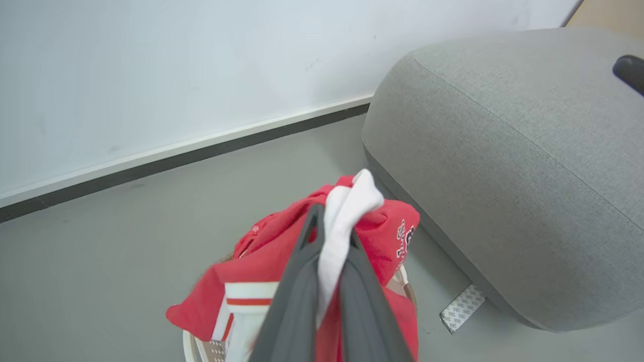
What is the Euclidean distance between the spot at pixel [586, 317] and the spot at pixel [450, 65]? In m, please. Reply in plain English. Answer: About 0.446m.
What is the distance between the camera and the spot at pixel [231, 80]? In m, please. Reply in plain English. Answer: I'd estimate 0.551m.
At what distance from the camera does the spot at pixel [419, 267] appear? In m, please. Reply in plain English. Answer: About 0.548m.
Estimate, in the real 3D scene, the distance from the spot at pixel [63, 332] to the spot at pixel [231, 80]. In m, please. Reply in plain English. Answer: roughly 0.573m
Is it more than 0.7m from the camera to the spot at pixel [450, 65]? Answer: no
What's the 3D distance the spot at pixel [350, 148] to the spot at pixel [419, 267]? In m, please. Reply in plain English. Answer: ~0.390m
How far back from the spot at pixel [88, 347] is the spot at pixel [350, 148] along the optical axis? In m, please. Reply in plain English. Answer: Estimated 0.373m.
